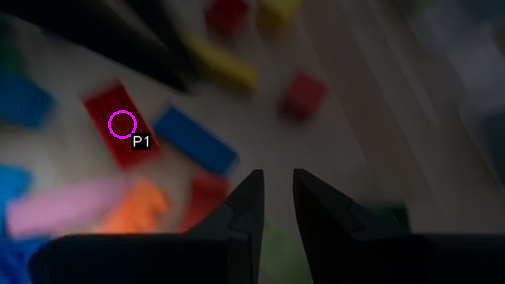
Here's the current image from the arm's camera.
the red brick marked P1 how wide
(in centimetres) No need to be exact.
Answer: 3cm.
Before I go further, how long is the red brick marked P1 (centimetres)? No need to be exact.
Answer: 6cm.
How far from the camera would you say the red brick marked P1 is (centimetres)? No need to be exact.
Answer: 19cm.
